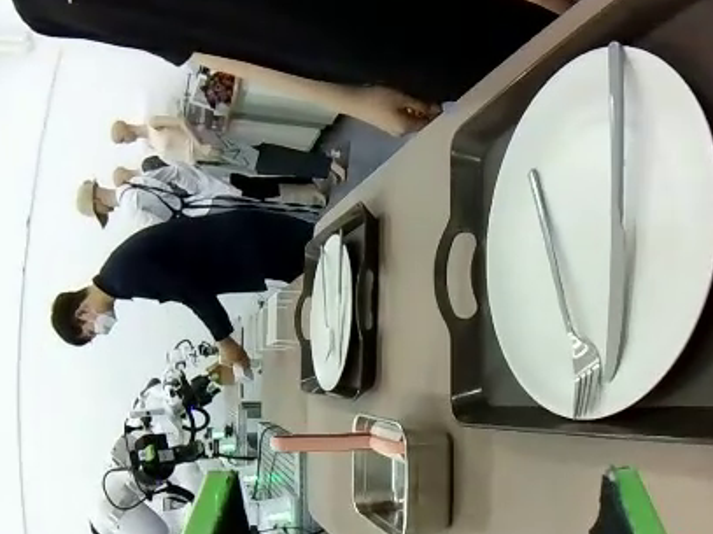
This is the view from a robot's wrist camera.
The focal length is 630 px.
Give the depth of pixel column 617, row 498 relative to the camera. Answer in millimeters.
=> ~113 millimeters
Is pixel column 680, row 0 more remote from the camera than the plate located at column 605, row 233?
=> no
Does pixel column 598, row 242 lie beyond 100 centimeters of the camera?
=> no
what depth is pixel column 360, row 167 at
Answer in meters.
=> ~4.226 meters
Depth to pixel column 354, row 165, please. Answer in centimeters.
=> ~436.0 centimeters
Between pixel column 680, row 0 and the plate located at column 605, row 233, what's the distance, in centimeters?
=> ~17.1 centimeters
